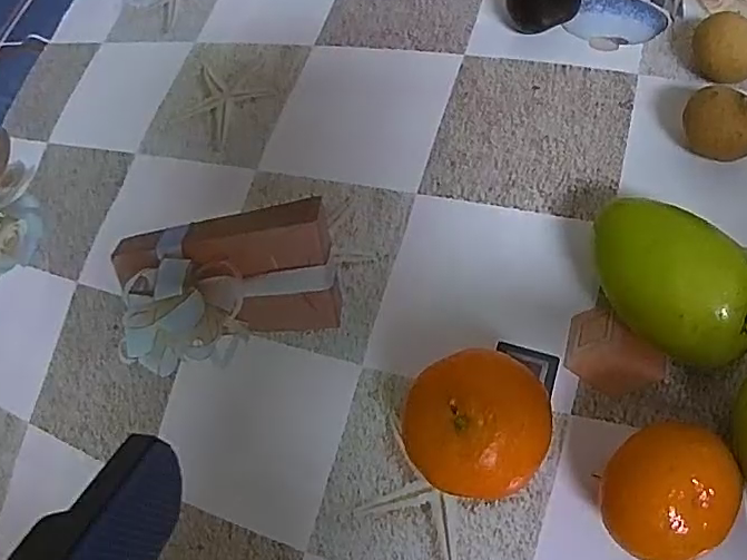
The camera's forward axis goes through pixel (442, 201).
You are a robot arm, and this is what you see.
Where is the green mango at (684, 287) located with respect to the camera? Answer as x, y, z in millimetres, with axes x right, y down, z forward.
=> (58, 12, 169)
